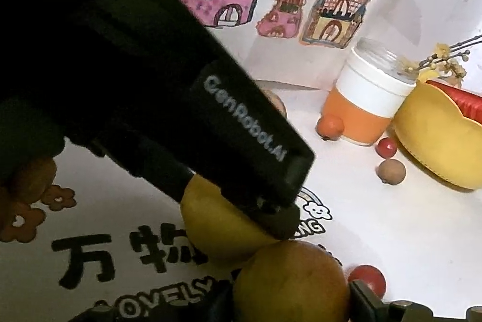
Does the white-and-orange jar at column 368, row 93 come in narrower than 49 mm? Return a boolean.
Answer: false
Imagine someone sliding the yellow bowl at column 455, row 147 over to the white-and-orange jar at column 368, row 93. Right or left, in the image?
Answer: left
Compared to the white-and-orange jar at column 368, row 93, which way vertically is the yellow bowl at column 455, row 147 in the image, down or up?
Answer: down
